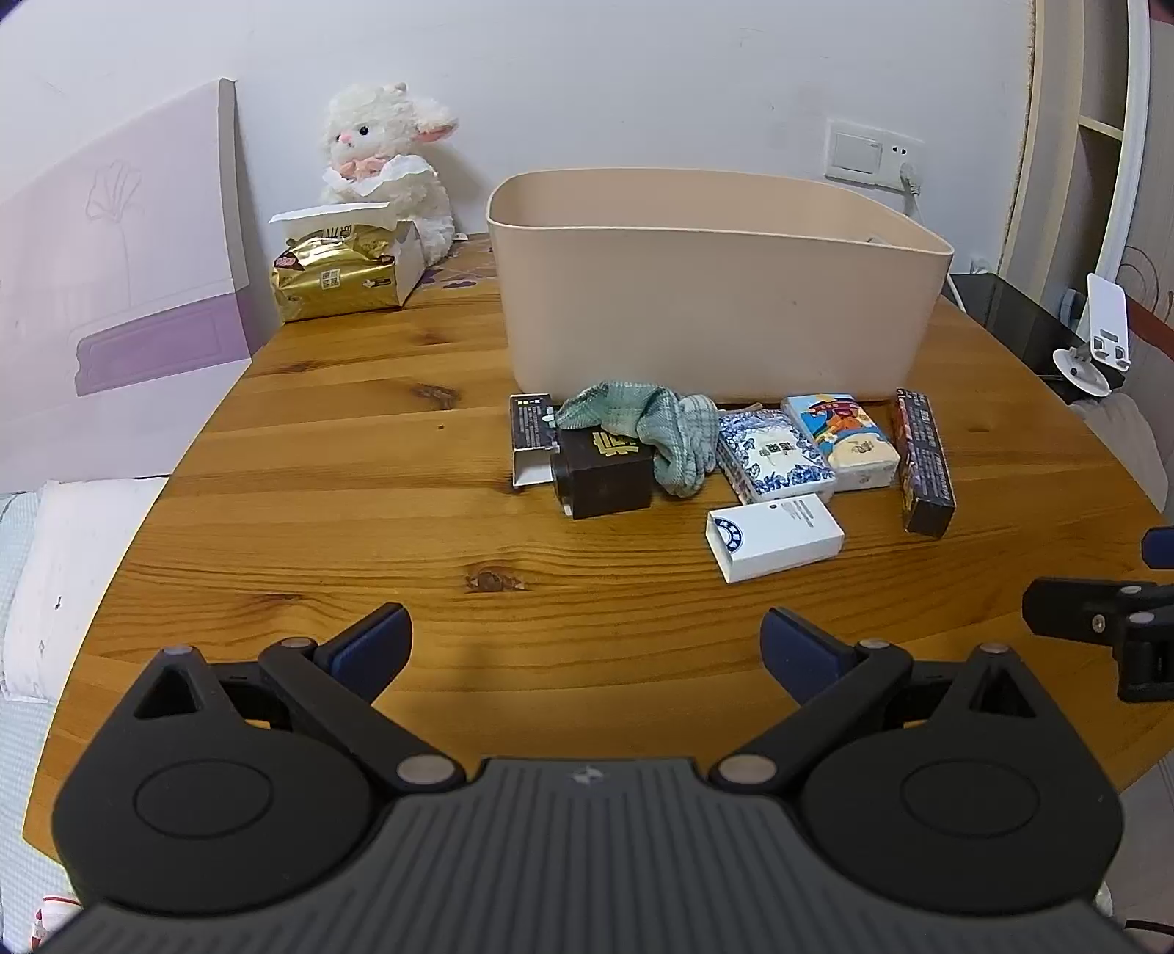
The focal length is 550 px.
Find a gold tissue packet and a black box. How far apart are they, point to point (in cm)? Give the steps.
Gold tissue packet: at (344, 266), depth ≈ 45.1 cm
Black box: at (601, 472), depth ≈ 25.7 cm
Difference across the image ≈ 30.8 cm
Depth difference = 45.1 - 25.7 = 19.4 cm
Straight-line distance = sqrt(difference across the image^2 + depth difference^2) = sqrt(30.8^2 + 19.4^2) = 36.4 cm
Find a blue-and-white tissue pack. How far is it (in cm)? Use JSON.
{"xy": [768, 459], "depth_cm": 27.0}
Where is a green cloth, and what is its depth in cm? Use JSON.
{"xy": [646, 412], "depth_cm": 25.5}
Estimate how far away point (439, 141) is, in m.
0.57
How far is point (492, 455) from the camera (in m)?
0.31
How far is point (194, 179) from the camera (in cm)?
47.1
